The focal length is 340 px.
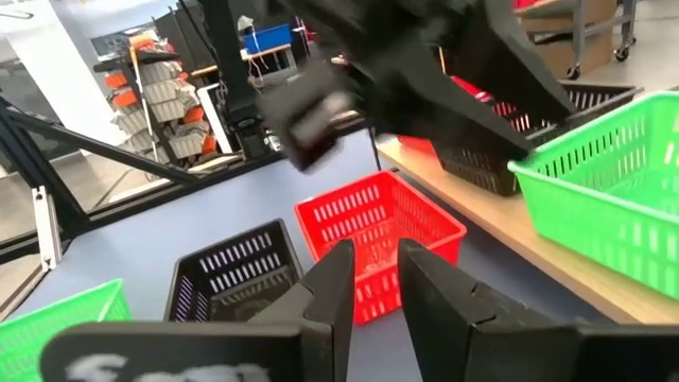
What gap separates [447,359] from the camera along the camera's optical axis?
68 mm

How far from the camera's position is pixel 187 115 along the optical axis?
2491 mm

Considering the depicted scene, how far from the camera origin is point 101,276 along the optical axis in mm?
455

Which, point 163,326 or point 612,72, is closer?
point 163,326

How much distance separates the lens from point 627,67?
2.76m

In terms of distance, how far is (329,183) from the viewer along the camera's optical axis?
516 mm

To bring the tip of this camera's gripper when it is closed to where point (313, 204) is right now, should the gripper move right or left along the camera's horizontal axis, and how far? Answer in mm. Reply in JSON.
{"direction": "left", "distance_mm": 39}

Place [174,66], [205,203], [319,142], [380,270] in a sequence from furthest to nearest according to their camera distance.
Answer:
[174,66], [205,203], [380,270], [319,142]

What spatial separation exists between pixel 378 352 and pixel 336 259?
18.3cm

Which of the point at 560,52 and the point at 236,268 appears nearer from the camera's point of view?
the point at 236,268

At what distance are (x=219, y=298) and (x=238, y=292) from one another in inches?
0.79

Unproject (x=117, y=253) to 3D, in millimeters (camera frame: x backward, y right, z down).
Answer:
(-503, -331, 89)

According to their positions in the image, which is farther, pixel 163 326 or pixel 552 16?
pixel 552 16

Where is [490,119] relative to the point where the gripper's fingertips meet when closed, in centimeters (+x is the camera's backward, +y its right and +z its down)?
(-4.6, 5.7, -5.2)

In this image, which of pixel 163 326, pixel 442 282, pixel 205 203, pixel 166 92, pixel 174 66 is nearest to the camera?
pixel 163 326

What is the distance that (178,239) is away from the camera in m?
0.49

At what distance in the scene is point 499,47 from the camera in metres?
0.17

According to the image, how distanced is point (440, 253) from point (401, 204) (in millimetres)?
108

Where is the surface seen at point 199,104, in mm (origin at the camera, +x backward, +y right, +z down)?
(-2512, -1037, -650)

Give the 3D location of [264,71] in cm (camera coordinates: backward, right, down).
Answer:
(-369.2, -82.4, -130.9)

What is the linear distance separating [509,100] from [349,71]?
0.09 metres

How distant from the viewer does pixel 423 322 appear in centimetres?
8.1

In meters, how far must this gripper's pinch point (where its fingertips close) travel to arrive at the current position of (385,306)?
0.16

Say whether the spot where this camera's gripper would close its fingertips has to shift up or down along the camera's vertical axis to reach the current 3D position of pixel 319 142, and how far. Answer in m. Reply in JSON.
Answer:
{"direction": "up", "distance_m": 0.043}

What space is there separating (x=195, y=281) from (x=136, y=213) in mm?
377

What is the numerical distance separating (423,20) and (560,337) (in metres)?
0.17

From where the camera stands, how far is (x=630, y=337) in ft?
0.11
